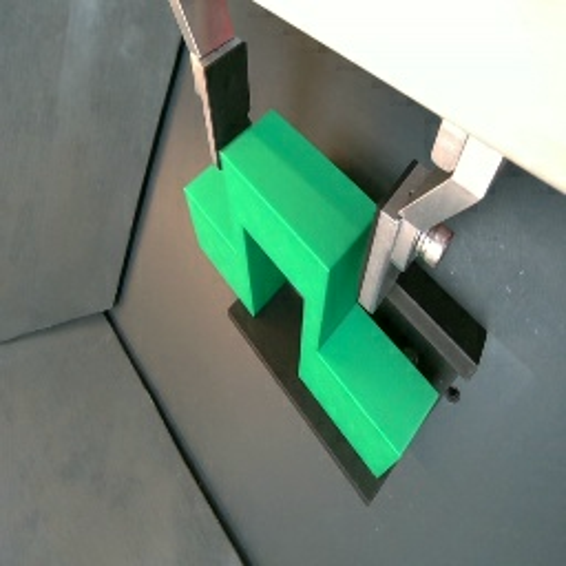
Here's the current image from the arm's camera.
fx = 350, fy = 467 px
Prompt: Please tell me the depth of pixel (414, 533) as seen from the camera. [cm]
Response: 20.7 cm.

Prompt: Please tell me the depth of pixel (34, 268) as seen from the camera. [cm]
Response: 34.5 cm.

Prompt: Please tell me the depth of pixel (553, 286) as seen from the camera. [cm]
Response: 15.8 cm.

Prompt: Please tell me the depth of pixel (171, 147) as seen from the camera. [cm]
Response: 29.9 cm.

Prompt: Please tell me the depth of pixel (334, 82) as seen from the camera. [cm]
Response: 20.9 cm.

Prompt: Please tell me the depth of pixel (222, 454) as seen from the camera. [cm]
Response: 29.9 cm.

